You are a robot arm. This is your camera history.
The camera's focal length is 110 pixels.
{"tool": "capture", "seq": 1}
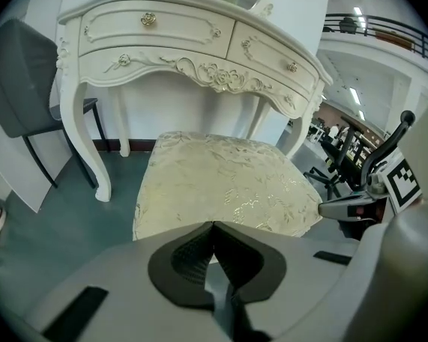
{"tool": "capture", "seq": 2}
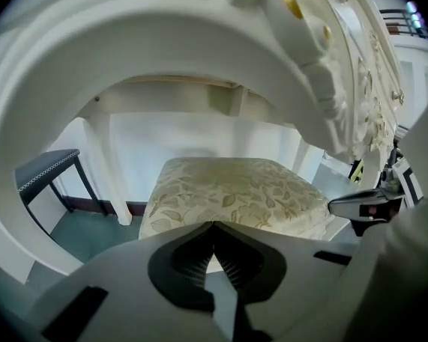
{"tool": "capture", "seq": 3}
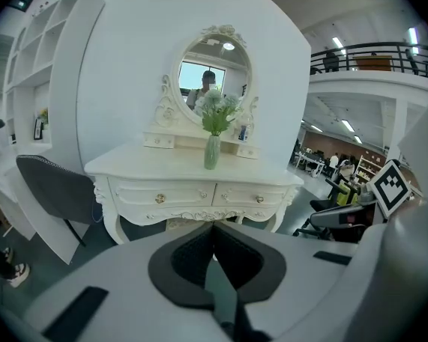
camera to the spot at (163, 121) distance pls 611 mm
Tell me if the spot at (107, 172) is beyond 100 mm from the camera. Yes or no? Yes
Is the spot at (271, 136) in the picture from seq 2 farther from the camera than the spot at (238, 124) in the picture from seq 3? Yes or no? No
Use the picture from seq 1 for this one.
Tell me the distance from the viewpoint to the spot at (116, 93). 395 mm
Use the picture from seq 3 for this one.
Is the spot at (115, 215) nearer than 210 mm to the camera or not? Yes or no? No
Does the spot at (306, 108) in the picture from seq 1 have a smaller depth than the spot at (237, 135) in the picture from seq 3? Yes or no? Yes
